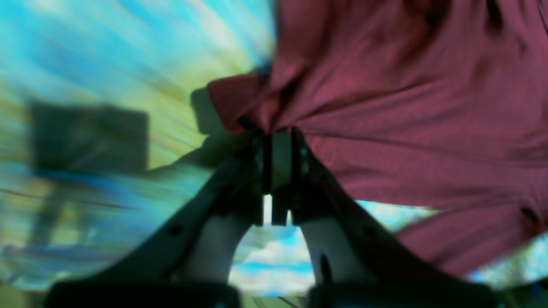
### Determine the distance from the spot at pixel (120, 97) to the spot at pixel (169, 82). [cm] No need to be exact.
2

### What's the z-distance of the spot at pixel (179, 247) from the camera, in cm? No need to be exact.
6

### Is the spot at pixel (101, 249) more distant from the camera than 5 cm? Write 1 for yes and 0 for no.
1

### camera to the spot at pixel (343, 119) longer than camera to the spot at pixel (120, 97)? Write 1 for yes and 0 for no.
1

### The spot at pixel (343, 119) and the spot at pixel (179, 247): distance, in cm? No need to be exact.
11

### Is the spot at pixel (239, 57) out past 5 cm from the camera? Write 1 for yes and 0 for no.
1

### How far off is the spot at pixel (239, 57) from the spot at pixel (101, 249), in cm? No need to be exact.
12

